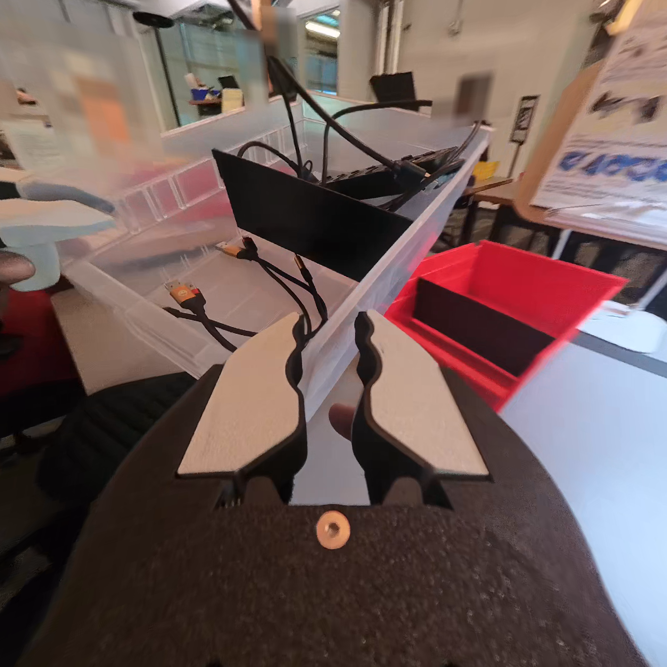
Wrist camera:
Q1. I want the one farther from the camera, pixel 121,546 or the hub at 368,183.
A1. the hub at 368,183

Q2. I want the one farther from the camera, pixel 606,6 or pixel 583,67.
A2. pixel 583,67

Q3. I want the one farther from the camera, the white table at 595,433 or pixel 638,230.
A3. pixel 638,230

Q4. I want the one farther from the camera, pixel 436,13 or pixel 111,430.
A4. pixel 436,13

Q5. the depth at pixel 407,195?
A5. 24.0 cm

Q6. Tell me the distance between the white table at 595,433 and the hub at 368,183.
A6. 36.0 cm

